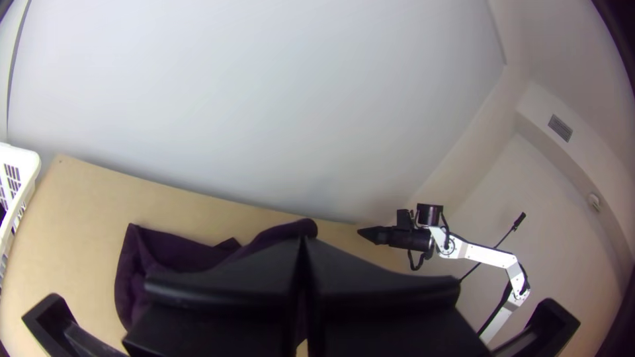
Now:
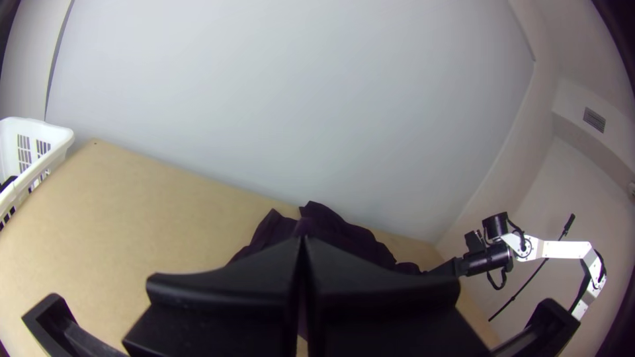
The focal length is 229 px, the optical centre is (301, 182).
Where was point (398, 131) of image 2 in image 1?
[349, 130]
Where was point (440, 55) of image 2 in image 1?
[403, 58]
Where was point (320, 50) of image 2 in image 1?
[277, 55]
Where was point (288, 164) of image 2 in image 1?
[241, 163]
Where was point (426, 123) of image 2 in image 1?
[379, 123]
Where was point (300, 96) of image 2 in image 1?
[254, 100]
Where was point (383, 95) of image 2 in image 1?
[337, 98]
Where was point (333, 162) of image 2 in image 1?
[284, 160]
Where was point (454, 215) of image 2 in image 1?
[402, 201]
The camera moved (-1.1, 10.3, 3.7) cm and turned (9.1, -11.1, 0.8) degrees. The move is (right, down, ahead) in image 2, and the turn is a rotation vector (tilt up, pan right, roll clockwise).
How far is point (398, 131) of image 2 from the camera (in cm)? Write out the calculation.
Match in image 1: (349, 130)
Lens distortion: too large to triangulate
Depth ≈ 67.5 cm
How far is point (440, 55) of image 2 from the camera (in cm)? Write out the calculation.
Match in image 1: (403, 58)
Lens distortion: too large to triangulate
Depth ≈ 55.9 cm
